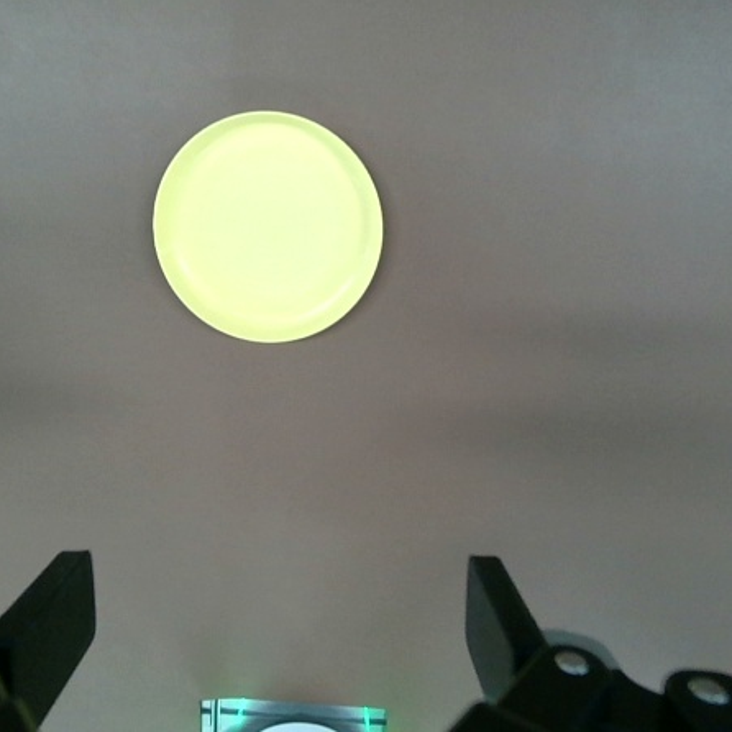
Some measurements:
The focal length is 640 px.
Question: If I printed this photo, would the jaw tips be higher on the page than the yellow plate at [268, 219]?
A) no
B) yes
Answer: A)

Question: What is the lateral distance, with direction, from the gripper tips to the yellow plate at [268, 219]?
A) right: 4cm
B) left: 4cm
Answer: B)

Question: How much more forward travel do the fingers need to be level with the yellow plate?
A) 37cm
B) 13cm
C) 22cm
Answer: A)

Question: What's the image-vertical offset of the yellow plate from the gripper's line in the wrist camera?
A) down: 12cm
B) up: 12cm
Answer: B)

